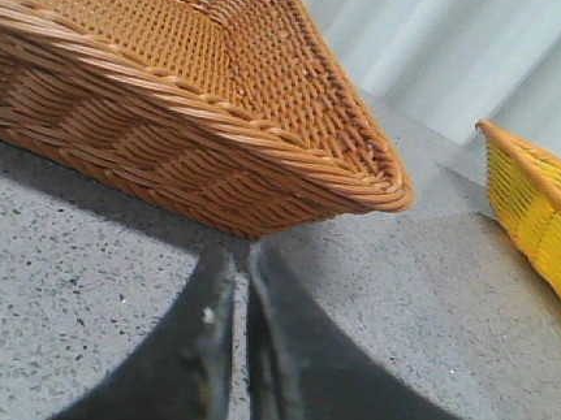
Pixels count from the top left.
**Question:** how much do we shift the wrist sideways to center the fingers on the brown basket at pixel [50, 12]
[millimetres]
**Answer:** Left: 58 mm

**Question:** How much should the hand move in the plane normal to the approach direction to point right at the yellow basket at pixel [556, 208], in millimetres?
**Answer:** Right: 232 mm, down: 135 mm

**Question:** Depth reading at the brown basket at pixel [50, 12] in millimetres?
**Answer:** About 202 mm

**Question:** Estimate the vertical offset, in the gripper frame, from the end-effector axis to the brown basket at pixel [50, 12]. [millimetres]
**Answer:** Up: 39 mm

